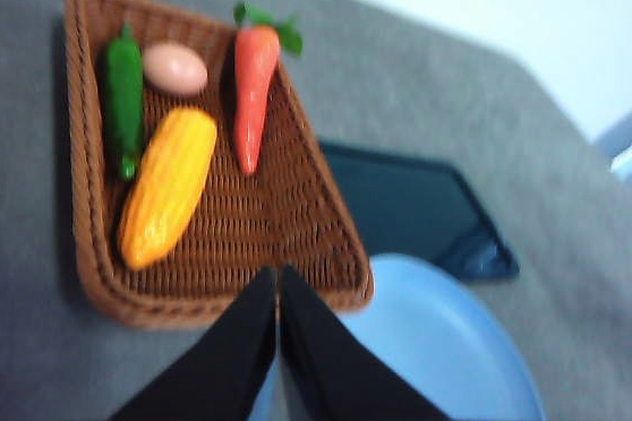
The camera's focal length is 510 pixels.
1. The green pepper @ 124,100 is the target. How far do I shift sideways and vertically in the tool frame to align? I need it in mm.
In the gripper's frame, pointing the fingers straight at the green pepper @ 124,100 calls for a shift of 117 millimeters to the left and 26 millimeters down.
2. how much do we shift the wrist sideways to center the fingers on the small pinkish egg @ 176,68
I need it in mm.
The left/right gap between the gripper fingers and the small pinkish egg @ 176,68 measures 87 millimeters to the left.
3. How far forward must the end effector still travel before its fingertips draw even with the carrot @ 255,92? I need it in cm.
The gripper's remaining advance to be level with the carrot @ 255,92 is 33.5 centimeters.
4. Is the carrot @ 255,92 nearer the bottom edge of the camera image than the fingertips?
No.
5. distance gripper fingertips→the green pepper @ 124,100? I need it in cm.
The gap between the jaw tips and the green pepper @ 124,100 is about 29.8 centimeters.
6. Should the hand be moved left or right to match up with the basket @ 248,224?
For alignment with the basket @ 248,224, the direction of travel is left.
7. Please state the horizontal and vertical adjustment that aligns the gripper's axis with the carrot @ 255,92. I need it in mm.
To center the carrot @ 255,92 on the tool axis, the gripper moves 21 millimeters to the left and 34 millimeters down.
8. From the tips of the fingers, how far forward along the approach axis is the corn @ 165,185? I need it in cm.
Along the gripper's pointing direction, the corn @ 165,185 lies ahead of the fingertips by 19.8 centimeters.
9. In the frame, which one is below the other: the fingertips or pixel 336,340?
Pixel 336,340 appears below the fingertips in the frame.
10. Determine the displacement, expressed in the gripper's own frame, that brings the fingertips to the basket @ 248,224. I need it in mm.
Using the gripper's own axes, the move from the fingertips to the basket @ 248,224 is 24 millimeters to the left, 123 millimeters down and 257 millimeters forward.
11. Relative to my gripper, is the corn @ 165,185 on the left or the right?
Compared with the jaws, the corn @ 165,185 is off to the left.
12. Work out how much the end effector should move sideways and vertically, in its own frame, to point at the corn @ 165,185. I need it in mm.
In the gripper's frame, pointing the fingers straight at the corn @ 165,185 calls for a shift of 73 millimeters to the left and 62 millimeters down.
